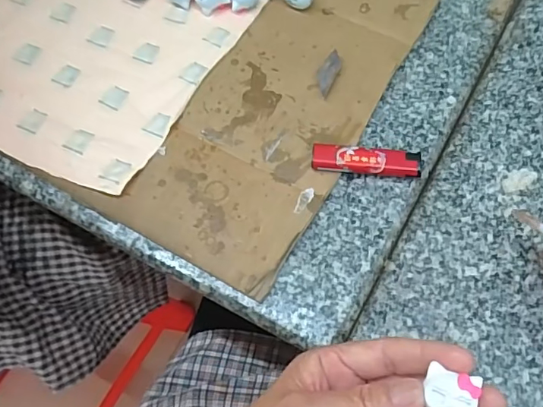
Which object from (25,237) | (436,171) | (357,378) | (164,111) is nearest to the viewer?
(357,378)

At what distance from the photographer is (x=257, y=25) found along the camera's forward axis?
395 mm

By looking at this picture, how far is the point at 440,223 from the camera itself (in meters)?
0.32

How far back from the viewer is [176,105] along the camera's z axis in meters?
0.37

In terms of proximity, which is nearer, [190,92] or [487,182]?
[487,182]

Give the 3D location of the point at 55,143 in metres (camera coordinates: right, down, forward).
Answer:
(-0.154, -0.043, 0.372)

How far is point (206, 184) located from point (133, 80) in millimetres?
113

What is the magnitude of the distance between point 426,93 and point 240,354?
297 mm

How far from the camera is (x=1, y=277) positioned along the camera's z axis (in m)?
0.51

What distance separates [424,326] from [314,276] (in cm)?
7.6

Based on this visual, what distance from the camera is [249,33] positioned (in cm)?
39.2

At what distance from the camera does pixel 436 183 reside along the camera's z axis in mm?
329

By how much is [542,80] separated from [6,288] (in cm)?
52.8

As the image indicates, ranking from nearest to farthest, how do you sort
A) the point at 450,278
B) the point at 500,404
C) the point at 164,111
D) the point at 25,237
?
the point at 500,404 < the point at 450,278 < the point at 164,111 < the point at 25,237

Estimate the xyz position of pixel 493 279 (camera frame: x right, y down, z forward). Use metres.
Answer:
(0.143, 0.049, 0.296)

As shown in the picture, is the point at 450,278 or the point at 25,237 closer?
the point at 450,278

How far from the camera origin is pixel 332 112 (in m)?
0.35

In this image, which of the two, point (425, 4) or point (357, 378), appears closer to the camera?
point (357, 378)

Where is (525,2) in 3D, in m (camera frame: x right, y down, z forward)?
(0.214, -0.170, 0.382)

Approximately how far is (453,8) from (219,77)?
0.660ft

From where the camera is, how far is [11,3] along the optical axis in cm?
43.8

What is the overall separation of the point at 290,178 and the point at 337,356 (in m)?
0.13

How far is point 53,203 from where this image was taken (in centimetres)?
36.2
